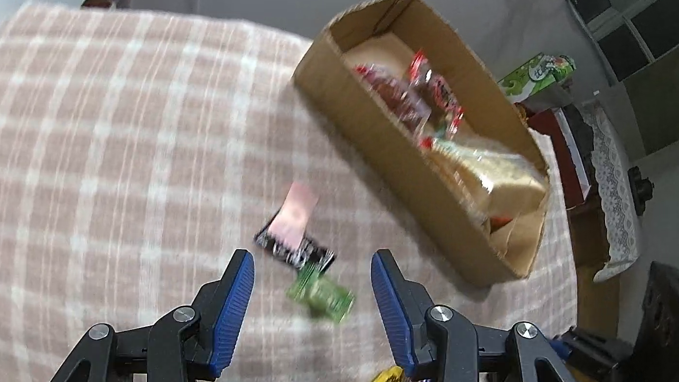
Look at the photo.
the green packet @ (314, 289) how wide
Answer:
2.3 centimetres
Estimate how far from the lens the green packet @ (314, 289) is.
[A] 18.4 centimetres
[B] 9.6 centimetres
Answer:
A
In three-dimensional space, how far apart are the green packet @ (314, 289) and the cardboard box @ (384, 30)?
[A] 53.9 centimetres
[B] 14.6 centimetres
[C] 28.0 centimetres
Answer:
C
